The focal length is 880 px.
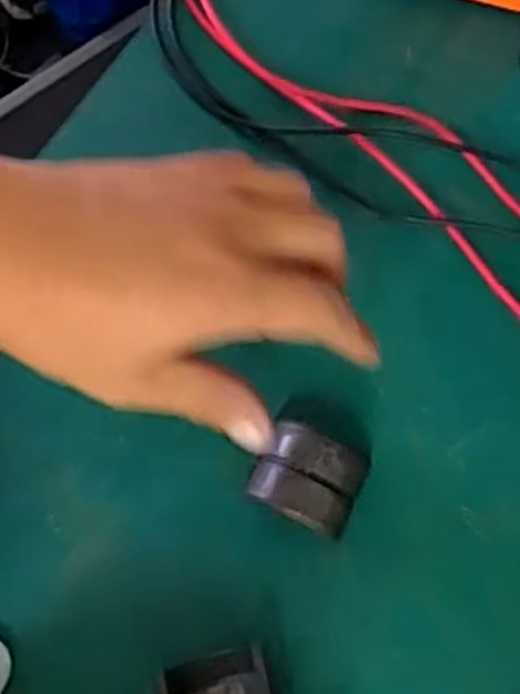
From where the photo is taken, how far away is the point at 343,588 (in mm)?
355

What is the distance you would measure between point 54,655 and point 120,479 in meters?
0.07

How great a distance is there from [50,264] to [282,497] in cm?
13.5

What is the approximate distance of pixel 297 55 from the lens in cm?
43.2

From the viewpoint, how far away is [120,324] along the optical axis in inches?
10.84

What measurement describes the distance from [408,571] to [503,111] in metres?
0.21

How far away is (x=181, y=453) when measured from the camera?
0.37m

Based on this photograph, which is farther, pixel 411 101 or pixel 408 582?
pixel 411 101

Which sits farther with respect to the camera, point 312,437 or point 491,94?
point 491,94

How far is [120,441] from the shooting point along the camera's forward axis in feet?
1.23

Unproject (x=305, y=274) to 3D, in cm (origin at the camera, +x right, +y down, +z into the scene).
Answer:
(1.6, -2.5, 30.1)

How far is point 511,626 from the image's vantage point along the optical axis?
340 millimetres

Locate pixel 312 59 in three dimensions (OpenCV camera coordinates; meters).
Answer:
(0.026, -0.145, 0.430)

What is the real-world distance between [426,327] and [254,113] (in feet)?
0.42

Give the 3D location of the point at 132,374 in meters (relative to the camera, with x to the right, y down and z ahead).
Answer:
(-0.040, 0.008, 0.286)

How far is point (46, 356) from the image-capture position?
28.2 cm

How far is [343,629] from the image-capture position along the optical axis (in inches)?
13.74

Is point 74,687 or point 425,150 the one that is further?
point 425,150

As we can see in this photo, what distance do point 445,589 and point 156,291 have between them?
170 millimetres

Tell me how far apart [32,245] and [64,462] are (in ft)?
0.43

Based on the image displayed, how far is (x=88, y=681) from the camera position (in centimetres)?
35.1
